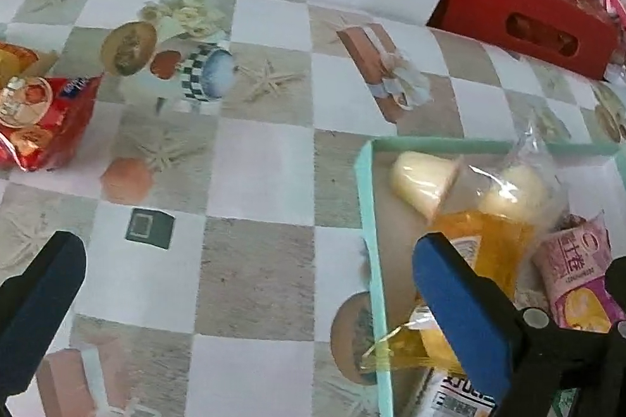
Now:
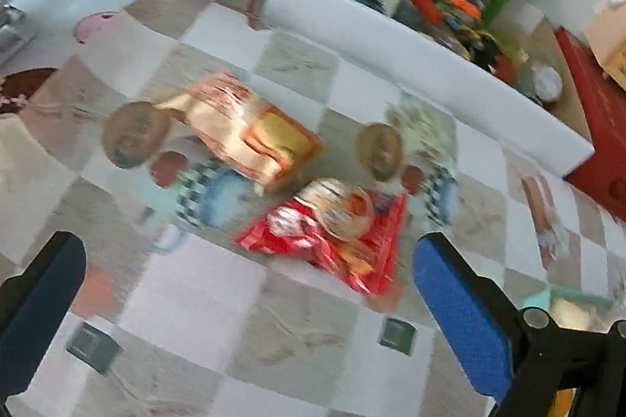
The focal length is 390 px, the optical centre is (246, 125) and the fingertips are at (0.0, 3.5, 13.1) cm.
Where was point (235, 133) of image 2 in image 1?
out of view
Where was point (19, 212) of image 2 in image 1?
out of view
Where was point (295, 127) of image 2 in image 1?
[7, 49]
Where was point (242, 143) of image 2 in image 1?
out of view
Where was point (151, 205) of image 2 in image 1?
out of view
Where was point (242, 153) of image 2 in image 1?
out of view
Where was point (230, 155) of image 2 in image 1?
out of view
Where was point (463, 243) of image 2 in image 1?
[241, 113]
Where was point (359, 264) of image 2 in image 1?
[26, 146]
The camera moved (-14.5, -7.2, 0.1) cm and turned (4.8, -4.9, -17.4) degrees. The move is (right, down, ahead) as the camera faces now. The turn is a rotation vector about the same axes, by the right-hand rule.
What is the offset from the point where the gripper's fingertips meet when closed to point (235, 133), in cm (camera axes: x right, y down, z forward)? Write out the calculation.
Match in image 1: out of view, so can't triangulate
Estimated depth ~ 22.0 cm
Right of the camera = (x - centre x) * depth / focal length = (235 - 246) * 22.0 / 390 = -0.6 cm
Down from the camera = (y - centre y) * depth / focal length = (133 - 125) * 22.0 / 390 = 0.5 cm
From the fingertips = (right, down, depth) - fingertips = (-0.6, 0.5, 22.0) - (0.0, 3.5, 13.1) = (-0.6, -3.0, 8.9) cm
Is that point where the fingertips would close? no
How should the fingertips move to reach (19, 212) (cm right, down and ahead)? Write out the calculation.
Match in image 1: out of view, so can't triangulate
Estimated depth ~ 18.7 cm
Right of the camera ~ -12.6 cm
Down from the camera ~ 4.9 cm
From the fingertips = (right, down, depth) - fingertips = (-12.6, 4.9, 18.7) - (0.0, 3.5, 13.1) = (-12.6, 1.4, 5.6) cm
Is that point where the fingertips would close? no
